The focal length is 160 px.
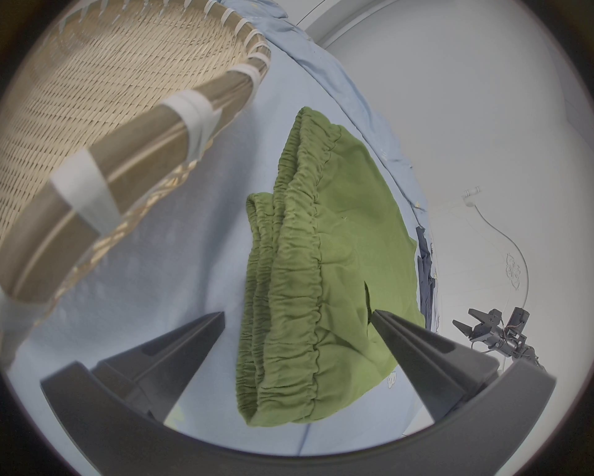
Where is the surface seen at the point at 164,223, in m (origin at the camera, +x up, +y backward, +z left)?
(0.008, -0.076, 0.076)

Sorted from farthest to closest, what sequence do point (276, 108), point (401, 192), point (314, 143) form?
point (401, 192) > point (276, 108) > point (314, 143)

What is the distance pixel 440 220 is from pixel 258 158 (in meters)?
1.469

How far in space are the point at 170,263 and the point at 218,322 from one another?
1.68 inches

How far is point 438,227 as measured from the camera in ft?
3.257

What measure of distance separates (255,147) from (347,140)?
8.2cm

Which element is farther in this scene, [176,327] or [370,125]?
[370,125]

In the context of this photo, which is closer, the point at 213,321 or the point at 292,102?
the point at 213,321

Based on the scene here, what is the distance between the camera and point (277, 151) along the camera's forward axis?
15.3 cm

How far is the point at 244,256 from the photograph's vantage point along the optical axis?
105 millimetres

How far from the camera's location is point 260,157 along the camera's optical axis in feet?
0.445

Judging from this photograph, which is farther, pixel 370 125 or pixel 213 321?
pixel 370 125

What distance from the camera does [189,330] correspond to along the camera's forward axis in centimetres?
5.9

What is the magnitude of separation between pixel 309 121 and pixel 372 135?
1.703 ft

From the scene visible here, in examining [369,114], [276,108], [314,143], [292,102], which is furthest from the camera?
[369,114]

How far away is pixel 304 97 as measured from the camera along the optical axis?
0.240 meters

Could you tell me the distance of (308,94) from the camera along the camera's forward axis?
0.840 ft

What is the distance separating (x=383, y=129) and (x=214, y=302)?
69.2cm

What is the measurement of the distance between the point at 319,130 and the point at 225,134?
0.267 feet

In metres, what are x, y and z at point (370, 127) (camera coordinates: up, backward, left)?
(0.376, -0.447, -0.252)

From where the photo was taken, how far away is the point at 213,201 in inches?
3.91

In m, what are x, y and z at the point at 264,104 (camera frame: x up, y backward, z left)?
(0.164, -0.160, 0.039)

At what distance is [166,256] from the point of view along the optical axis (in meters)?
0.074
